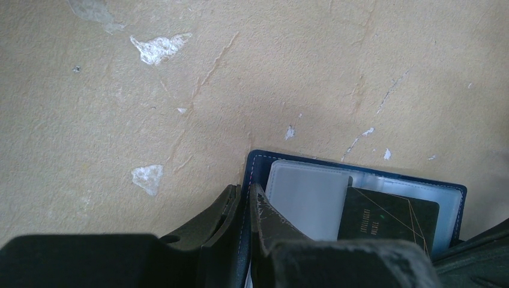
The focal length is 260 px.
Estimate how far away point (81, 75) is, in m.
0.13
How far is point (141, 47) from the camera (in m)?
0.14
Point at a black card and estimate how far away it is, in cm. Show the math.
Pixel: (382, 215)
Edge pixels: (343, 213), (434, 229)
Apparent size = sqrt((434 - 343)**2 + (229 - 213)**2) = 92 px
Real size ~ 5.7 cm
Distance from the camera = focal length * real size / apparent size = 260 * 5.7 / 92 = 16.1 cm
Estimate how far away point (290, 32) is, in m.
0.15
